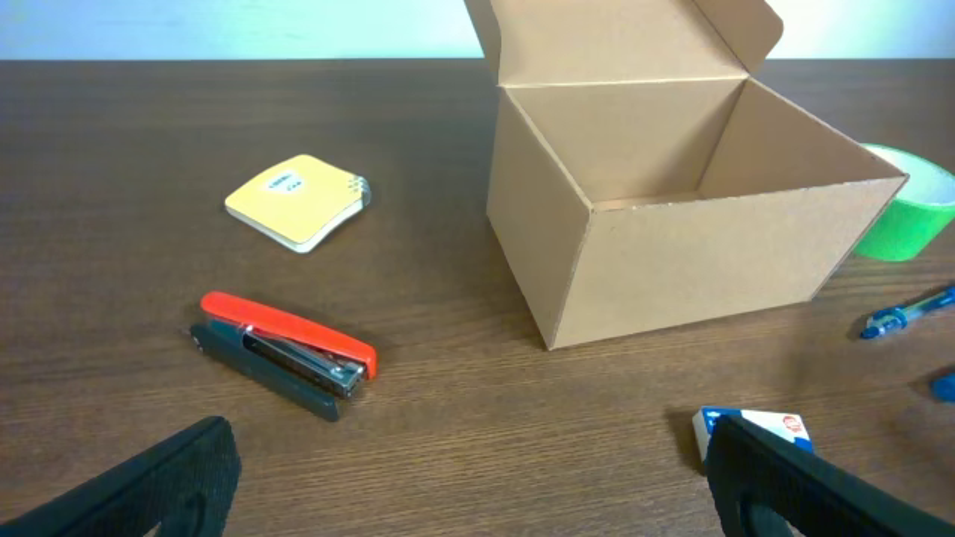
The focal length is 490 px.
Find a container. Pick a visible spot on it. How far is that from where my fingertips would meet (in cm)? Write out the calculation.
Where the fingertips would meet: at (473, 441), depth ~ 9.5 cm
Container: at (702, 237), depth ~ 24.8 cm
Ahead = object depth - fingertip depth = 24.8 - 9.5 = 15.3 cm
Right of the fingertips ~ 11.6 cm
Down from the fingertips ~ -5.0 cm
Total distance = sqrt(ahead**2 + right**2 + down**2) = sqrt(15.3**2 + 11.6**2 + (-5.0)**2) = 19.8 cm
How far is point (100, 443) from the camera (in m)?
0.226
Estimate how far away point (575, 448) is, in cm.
24.3
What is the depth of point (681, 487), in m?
0.232
